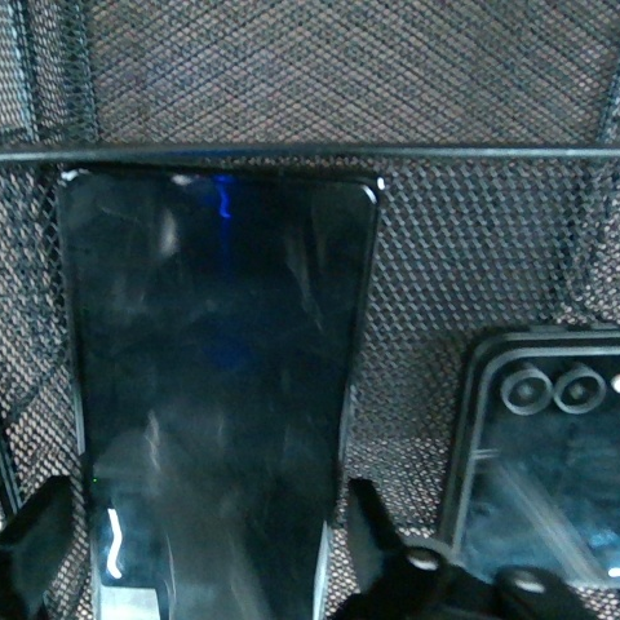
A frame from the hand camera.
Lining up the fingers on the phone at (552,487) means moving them nine centimetres to the right and two centimetres up.
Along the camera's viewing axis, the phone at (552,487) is thirteen centimetres out.
